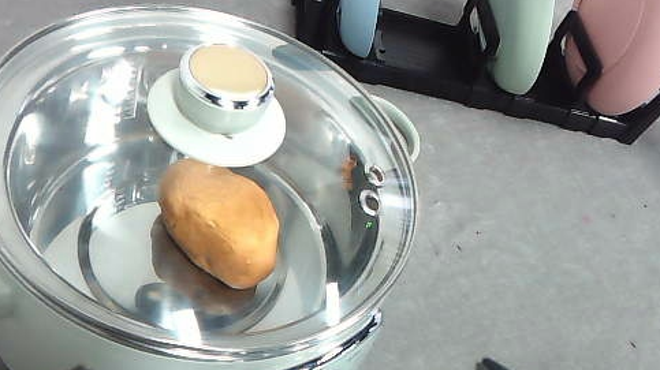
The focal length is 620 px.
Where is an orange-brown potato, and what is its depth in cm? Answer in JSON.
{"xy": [222, 221], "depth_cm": 36.3}
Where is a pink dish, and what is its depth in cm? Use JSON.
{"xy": [638, 12], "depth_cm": 58.4}
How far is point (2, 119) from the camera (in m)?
0.324
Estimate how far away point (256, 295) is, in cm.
40.4
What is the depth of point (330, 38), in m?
0.620
